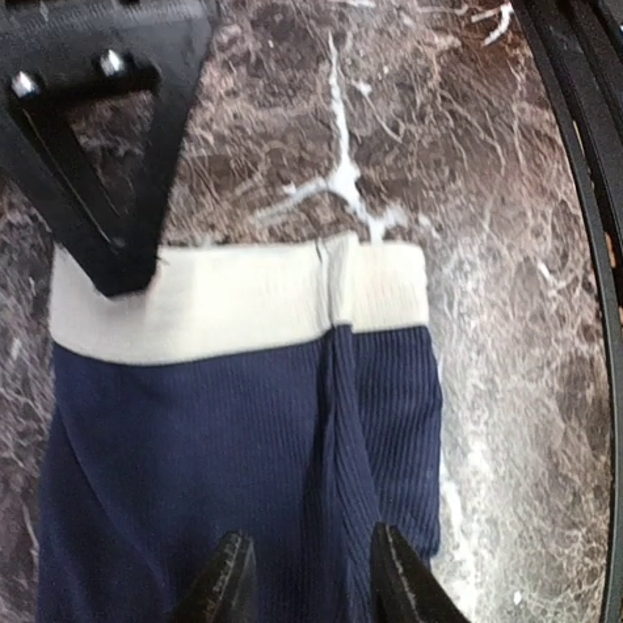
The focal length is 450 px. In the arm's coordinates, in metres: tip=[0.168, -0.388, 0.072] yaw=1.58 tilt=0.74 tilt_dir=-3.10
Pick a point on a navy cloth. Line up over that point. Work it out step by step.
Navy cloth: pixel (294, 446)
Going straight down, the gripper lands at: (317, 518)
Offset right in the image ≈ -0.008 m
Offset up in the image ≈ 0.025 m
Image right, in the arm's axes = (cos(yaw), sin(yaw)) = (cos(1.58), sin(1.58)) = (-0.009, 1.000)
Image up, in the arm's axes = (-sin(yaw), cos(yaw)) = (-1.000, -0.009)
Move = offset right · image right + offset up · image up = -0.008 · (-0.009, 1.000) + 0.025 · (-1.000, -0.009) = (-0.025, -0.008) m
Target = tip + move = (0.168, -0.388) + (-0.025, -0.008) = (0.143, -0.396) m
Length of the move = √((-0.025)² + (-0.008)²) = 0.026 m
Lined up before moving (within 0.02 m)? 0.026 ≥ 0.02, so no
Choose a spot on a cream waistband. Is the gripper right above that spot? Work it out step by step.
Cream waistband: pixel (236, 298)
Going straight down, the gripper lands at: (317, 518)
Offset right in the image ≈ -0.028 m
Offset up in the image ≈ 0.078 m
Image right, in the arm's axes = (cos(yaw), sin(yaw)) = (cos(1.58), sin(1.58)) = (-0.009, 1.000)
Image up, in the arm's axes = (-sin(yaw), cos(yaw)) = (-1.000, -0.009)
Move = offset right · image right + offset up · image up = -0.028 · (-0.009, 1.000) + 0.078 · (-1.000, -0.009) = (-0.078, -0.029) m
Target = tip + move = (0.168, -0.388) + (-0.078, -0.029) = (0.090, -0.417) m
Length of the move = √((-0.078)² + (-0.029)²) = 0.083 m
Lined up (within 0.02 m)? 0.083 ≥ 0.02, so no
